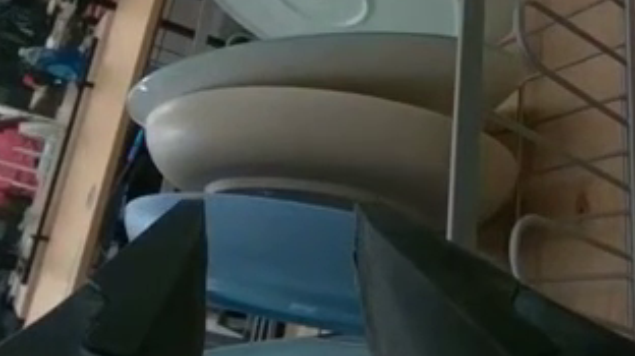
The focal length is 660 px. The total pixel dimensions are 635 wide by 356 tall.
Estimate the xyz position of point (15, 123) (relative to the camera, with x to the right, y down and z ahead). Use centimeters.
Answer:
(-130.0, -23.1, 267.9)

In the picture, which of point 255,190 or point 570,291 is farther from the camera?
point 570,291

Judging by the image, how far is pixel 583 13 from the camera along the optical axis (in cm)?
36.7

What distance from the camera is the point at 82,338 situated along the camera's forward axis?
61 millimetres

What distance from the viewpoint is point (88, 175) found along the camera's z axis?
6.641 ft

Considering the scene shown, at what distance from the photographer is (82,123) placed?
237.6cm

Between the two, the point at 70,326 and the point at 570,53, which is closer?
the point at 70,326

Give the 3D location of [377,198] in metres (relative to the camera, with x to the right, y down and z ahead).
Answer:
(0.024, 0.008, 0.287)

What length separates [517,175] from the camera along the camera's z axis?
13.63 inches

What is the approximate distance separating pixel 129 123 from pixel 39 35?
4.453ft

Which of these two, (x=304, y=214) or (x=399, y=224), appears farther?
(x=304, y=214)

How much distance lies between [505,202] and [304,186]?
0.391ft

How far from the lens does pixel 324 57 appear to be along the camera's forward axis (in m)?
0.27

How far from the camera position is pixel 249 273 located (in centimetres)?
27.0

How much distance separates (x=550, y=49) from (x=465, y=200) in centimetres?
21.3

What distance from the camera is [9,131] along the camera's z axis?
270.6 cm

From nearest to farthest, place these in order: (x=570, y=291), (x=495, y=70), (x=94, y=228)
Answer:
(x=495, y=70) < (x=570, y=291) < (x=94, y=228)

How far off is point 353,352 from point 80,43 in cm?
269.7

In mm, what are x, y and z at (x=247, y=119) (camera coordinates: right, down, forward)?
(-30, -25, 273)

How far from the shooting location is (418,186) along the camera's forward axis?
28.5 cm

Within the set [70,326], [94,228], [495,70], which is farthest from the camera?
[94,228]

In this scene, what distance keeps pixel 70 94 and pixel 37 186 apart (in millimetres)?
402

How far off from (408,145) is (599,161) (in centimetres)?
11.9
